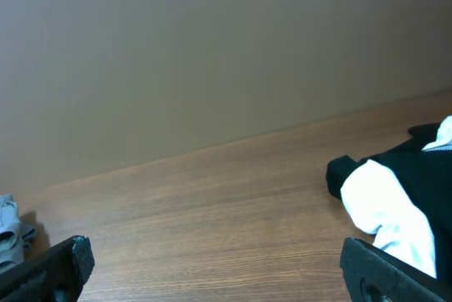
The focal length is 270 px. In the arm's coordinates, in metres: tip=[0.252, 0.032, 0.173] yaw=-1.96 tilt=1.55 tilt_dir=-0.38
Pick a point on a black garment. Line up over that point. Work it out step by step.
Black garment: pixel (441, 177)
Going straight down, the gripper lands: below the picture
Error right in the picture ≈ 0.223 m
Error up in the picture ≈ 0.206 m
Picture right, in the arm's axes = (cos(yaw), sin(yaw)) = (cos(-1.96), sin(-1.96)) = (-0.379, -0.925)
Picture up, in the arm's axes = (-sin(yaw), cos(yaw)) = (0.925, -0.379)
Move = error right × picture right + error up × picture up = 0.223 × (-0.379, -0.925) + 0.206 × (0.925, -0.379) = (0.106, -0.284) m
Goal = tip + move = (0.252, 0.032) + (0.106, -0.284) = (0.358, -0.252) m
Length of the move = √(0.106² + (-0.284)²) = 0.303 m
Lined up already (within 0.02 m)? 0.303 ≥ 0.02, so no
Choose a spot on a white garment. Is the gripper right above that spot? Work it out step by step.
White garment: pixel (385, 215)
Going straight down, the gripper lands: below the picture
Error right in the picture ≈ 0.133 m
Error up in the picture ≈ 0.157 m
Picture right, in the arm's axes = (cos(yaw), sin(yaw)) = (cos(-1.96), sin(-1.96)) = (-0.379, -0.925)
Picture up, in the arm's axes = (-sin(yaw), cos(yaw)) = (0.925, -0.379)
Move = error right × picture right + error up × picture up = 0.133 × (-0.379, -0.925) + 0.157 × (0.925, -0.379) = (0.095, -0.183) m
Goal = tip + move = (0.252, 0.032) + (0.095, -0.183) = (0.347, -0.151) m
Length of the move = √(0.095² + (-0.183)²) = 0.206 m
Lined up (within 0.02 m)? 0.206 ≥ 0.02, so no
